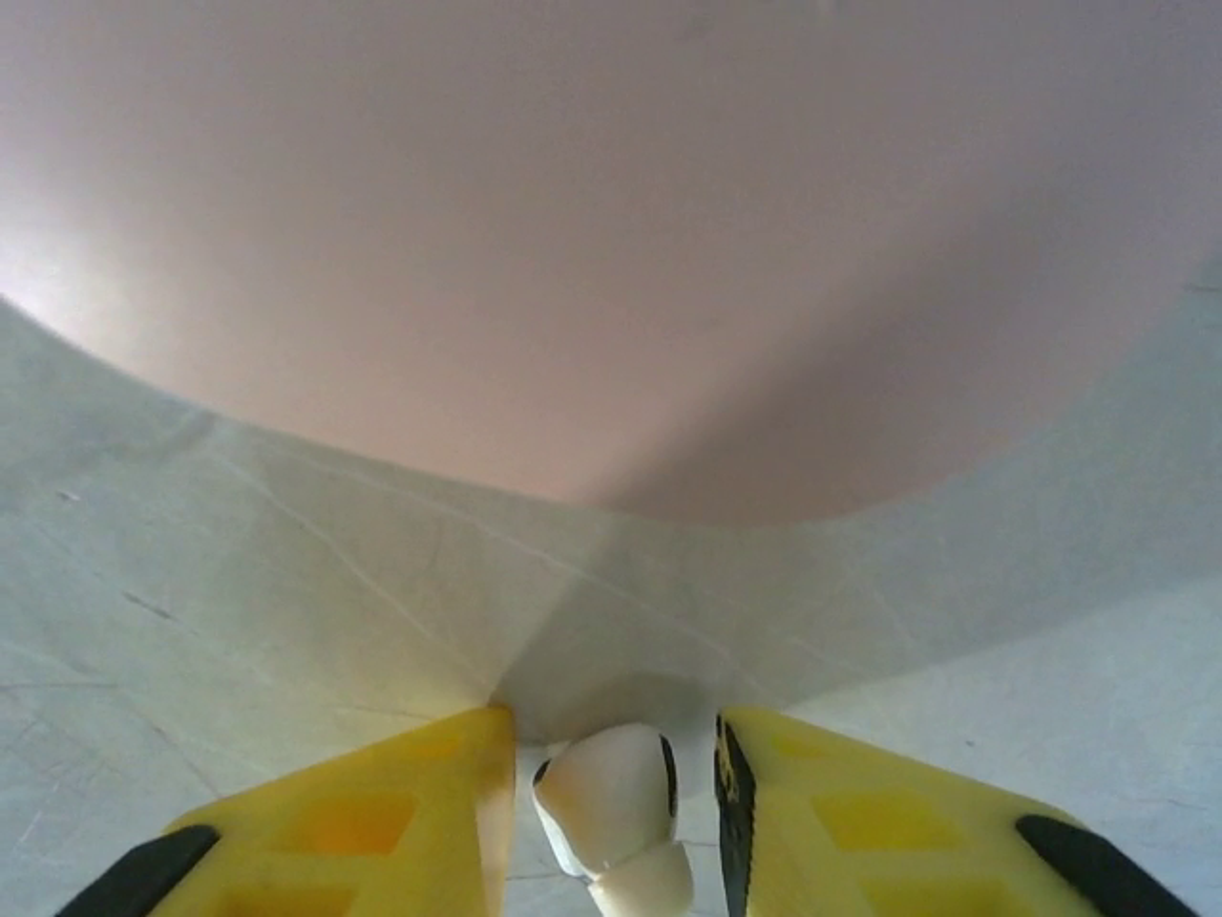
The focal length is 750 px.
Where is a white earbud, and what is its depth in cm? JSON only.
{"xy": [608, 791], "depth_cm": 9.1}
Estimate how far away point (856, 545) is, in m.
0.079
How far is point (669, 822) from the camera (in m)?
0.095
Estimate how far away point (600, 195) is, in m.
0.049
